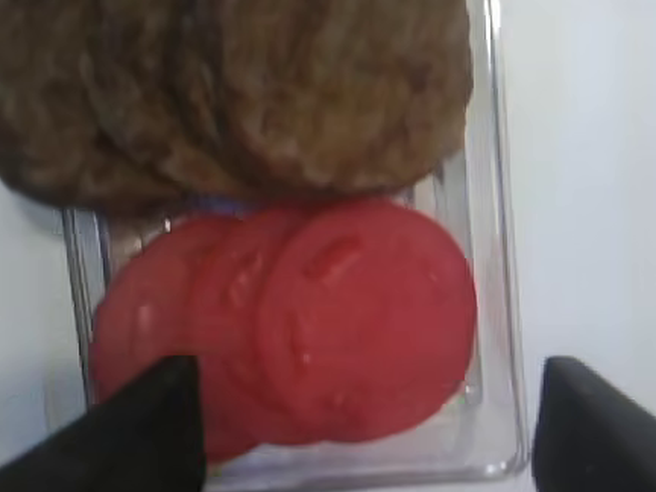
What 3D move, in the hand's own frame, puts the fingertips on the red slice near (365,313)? left 1 mm, down 38 mm, forward 116 mm
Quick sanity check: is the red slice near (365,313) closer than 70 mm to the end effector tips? no
